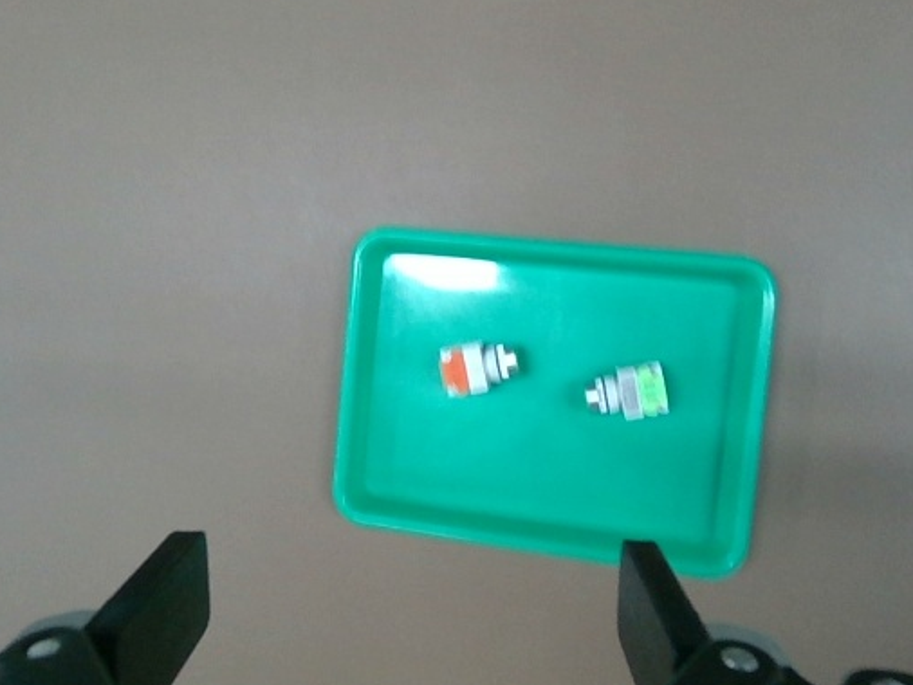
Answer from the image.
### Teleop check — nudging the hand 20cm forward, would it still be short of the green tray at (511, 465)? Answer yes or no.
yes

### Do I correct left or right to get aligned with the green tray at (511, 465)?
It's right for the green tray at (511, 465).

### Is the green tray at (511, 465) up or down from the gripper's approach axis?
The gripper should go down.

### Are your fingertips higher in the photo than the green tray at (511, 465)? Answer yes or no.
No.

